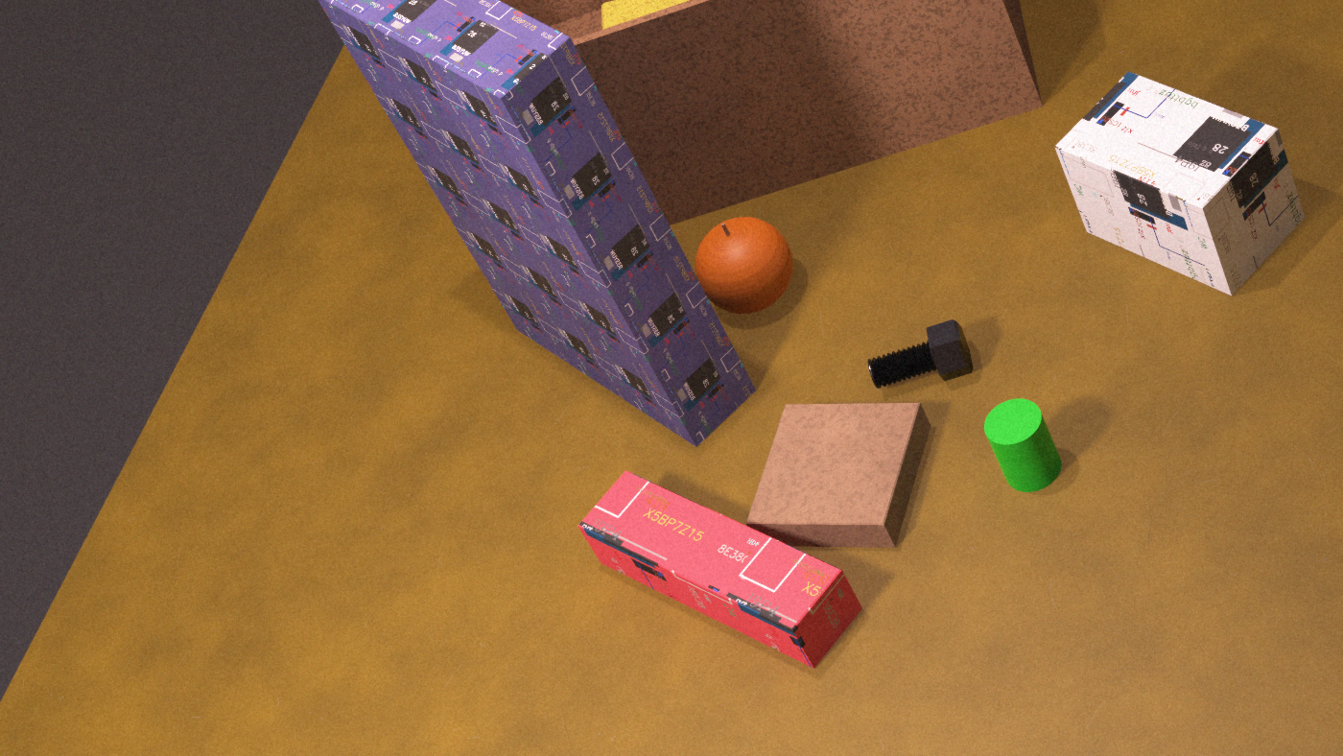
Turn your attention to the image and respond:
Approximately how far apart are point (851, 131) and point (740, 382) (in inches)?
8.11

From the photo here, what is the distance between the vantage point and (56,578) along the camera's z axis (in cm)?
297.6

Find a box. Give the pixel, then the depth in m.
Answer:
(721,568), 1.638 m

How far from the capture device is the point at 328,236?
80.44 inches

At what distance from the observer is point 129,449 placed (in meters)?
3.072

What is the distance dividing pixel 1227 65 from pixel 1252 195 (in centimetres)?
18.4

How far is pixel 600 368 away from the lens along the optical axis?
71.18 inches

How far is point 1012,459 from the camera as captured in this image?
162.3cm

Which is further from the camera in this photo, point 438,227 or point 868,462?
point 438,227

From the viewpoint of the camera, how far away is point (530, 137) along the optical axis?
1.580 m

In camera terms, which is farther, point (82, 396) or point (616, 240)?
point (82, 396)

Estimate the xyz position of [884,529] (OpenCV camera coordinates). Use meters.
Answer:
(0.124, 0.088, 1.640)

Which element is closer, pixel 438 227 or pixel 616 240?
pixel 616 240

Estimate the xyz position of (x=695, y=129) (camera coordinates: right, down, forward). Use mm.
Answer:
(15, -163, 1855)

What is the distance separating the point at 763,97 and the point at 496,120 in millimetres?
296

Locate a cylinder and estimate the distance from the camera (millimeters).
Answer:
[1023, 445], 1614 millimeters

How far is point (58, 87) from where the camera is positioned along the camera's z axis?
3.594 metres

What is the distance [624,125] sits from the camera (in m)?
1.849

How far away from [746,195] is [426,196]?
264mm
